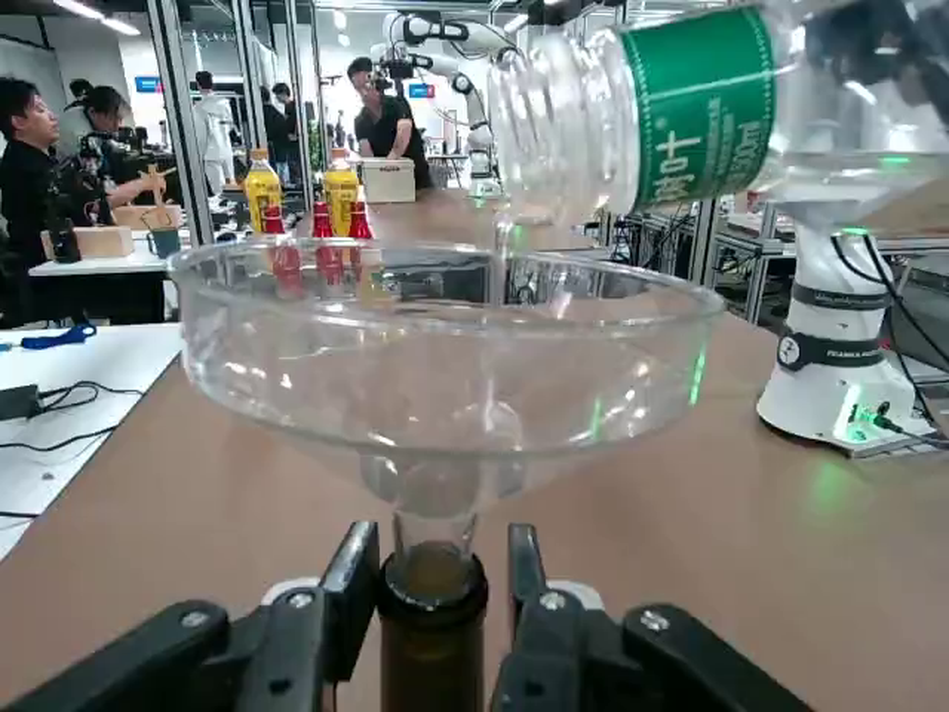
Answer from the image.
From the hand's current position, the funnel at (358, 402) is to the left.
